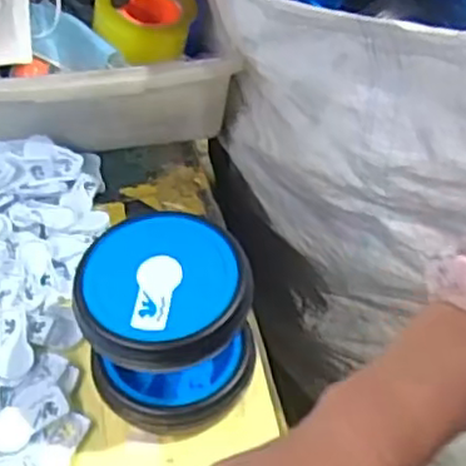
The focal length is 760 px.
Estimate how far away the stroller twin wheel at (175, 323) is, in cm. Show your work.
Edge pixels: (164, 211), (164, 434)
Real size ≈ 17.6 cm
Size in pixels = 434 − 211 = 223 px
Depth = focal length × real size / size in pixels = 760 × 17.6 / 223 = 60.0 cm
